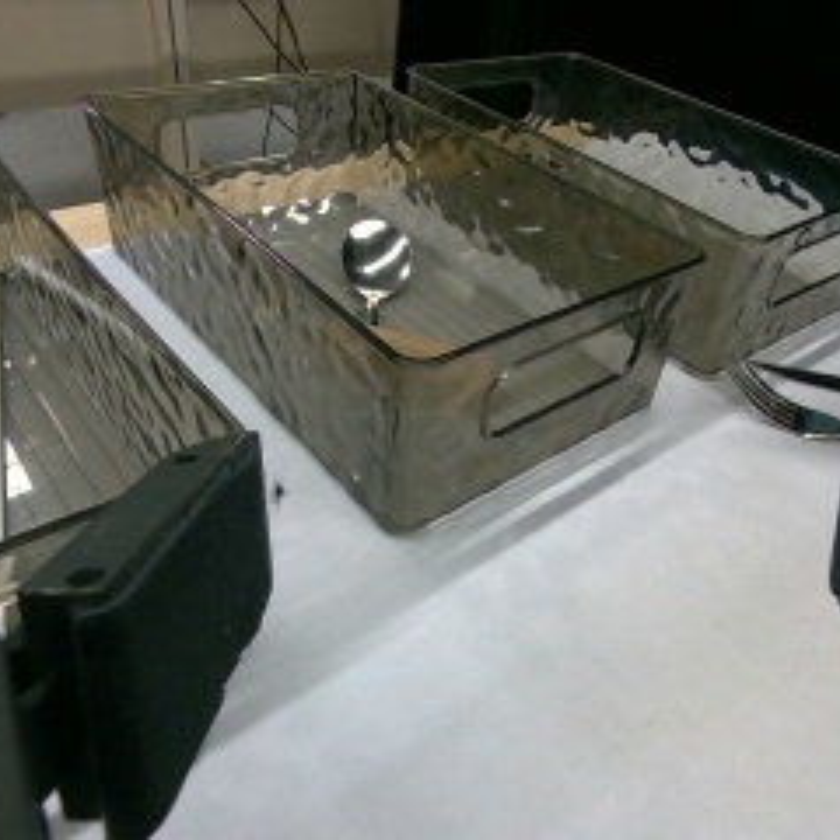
1. Measure the width of the spoon at column 376, row 246 from the image. Answer in inches. Digits only.
1.2
2. Check the length of the spoon at column 376, row 246. Answer in inches. Digits only.
2.1
